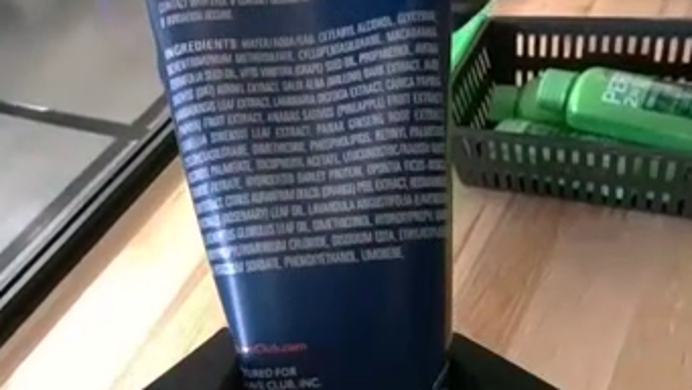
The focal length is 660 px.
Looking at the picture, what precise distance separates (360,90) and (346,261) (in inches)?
0.84

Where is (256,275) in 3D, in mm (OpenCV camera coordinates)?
(-12, 11, 85)

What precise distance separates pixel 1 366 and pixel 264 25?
1.187 feet

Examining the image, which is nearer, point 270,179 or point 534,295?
point 270,179

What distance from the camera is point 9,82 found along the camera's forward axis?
8.789 ft

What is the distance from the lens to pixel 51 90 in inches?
99.63

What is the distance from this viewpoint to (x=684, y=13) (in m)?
0.480

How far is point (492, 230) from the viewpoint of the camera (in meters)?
0.368

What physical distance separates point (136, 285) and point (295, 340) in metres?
0.332

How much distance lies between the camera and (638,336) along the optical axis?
303mm

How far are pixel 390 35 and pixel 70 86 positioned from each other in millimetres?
2704

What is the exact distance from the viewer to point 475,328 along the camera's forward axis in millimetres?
323

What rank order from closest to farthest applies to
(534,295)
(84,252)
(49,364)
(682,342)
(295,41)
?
(295,41)
(682,342)
(534,295)
(49,364)
(84,252)

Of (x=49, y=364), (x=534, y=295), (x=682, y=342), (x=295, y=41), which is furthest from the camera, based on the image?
(x=49, y=364)

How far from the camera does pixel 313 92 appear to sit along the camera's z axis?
8.3 centimetres

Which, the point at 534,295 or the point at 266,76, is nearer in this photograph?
the point at 266,76

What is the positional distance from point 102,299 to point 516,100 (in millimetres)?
277

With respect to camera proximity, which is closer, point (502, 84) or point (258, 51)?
point (258, 51)

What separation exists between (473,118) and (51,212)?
1800 mm

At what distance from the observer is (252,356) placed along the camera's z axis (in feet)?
0.287

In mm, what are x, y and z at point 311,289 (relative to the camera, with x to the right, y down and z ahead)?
(-5, 12, 85)

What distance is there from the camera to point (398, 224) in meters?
0.086

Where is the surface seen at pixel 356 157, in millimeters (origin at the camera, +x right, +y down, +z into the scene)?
(1, -5, 84)
